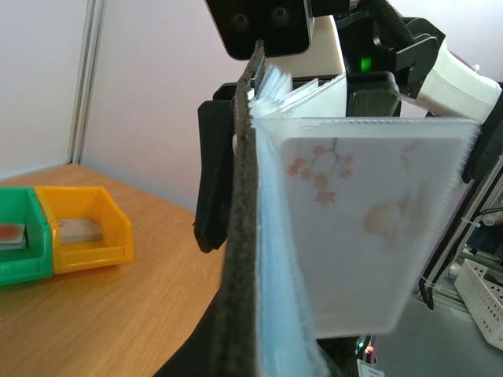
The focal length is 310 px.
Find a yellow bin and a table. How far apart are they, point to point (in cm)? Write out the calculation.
Yellow bin: at (82, 228), depth ≈ 57.0 cm
Table: at (134, 314), depth ≈ 45.1 cm
Gap across the image ≈ 18.0 cm
Depth gap = 57.0 - 45.1 = 11.9 cm
Total distance = √(gap across the image² + depth gap²) = √(18.0² + 11.9²) = 21.6 cm
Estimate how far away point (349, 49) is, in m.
0.242
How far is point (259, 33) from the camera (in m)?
0.144
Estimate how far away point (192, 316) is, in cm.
48.3
